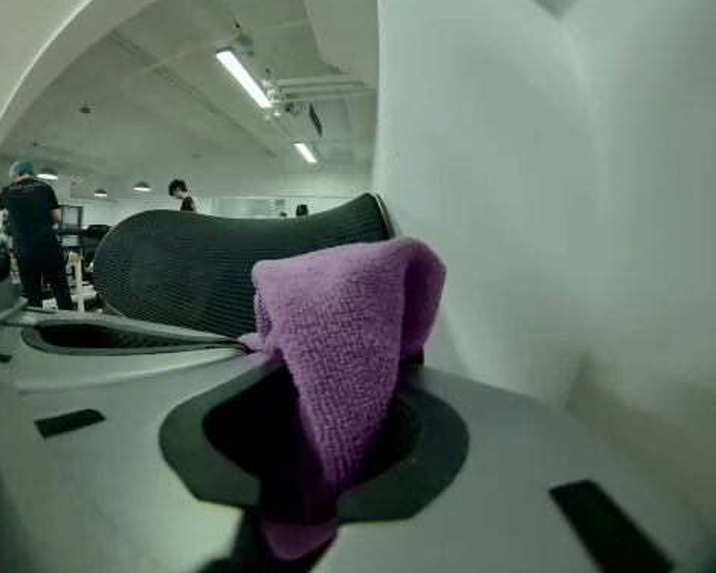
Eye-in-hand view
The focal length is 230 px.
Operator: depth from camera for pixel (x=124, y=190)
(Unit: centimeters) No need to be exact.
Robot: 316 cm
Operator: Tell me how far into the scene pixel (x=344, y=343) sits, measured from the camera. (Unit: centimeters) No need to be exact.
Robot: 7 cm
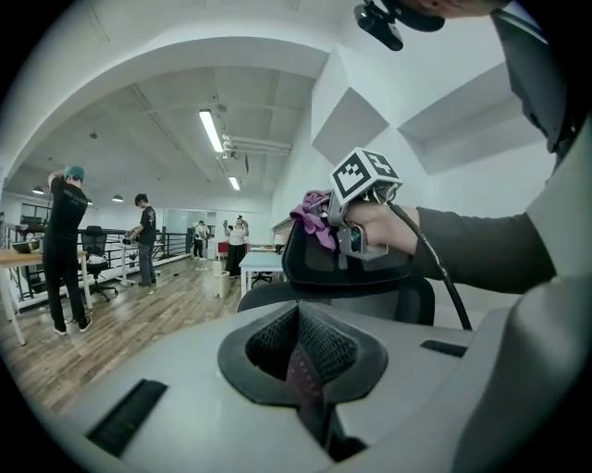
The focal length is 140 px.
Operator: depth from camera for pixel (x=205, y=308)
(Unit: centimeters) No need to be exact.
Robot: 170 cm
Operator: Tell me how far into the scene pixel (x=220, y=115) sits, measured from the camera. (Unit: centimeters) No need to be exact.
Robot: 185 cm
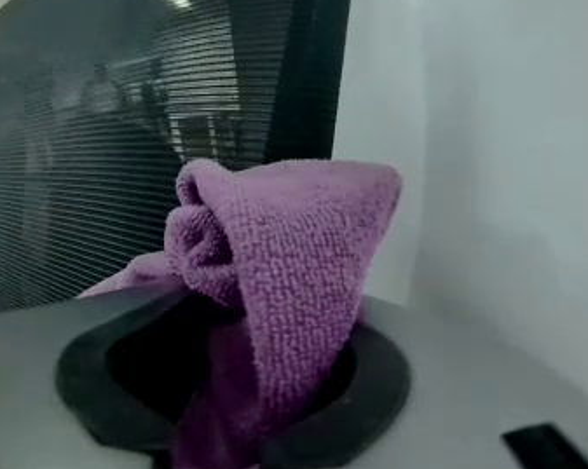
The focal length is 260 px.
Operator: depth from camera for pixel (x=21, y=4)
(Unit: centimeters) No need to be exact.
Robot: 14 cm
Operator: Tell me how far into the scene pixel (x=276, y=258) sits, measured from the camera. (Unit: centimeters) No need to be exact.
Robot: 7 cm
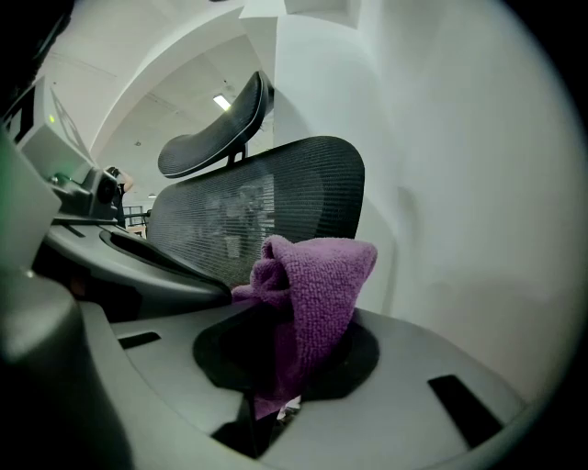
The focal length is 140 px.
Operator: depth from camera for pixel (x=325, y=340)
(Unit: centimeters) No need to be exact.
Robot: 6 cm
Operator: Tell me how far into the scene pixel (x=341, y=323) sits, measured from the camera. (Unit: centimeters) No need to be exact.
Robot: 6 cm
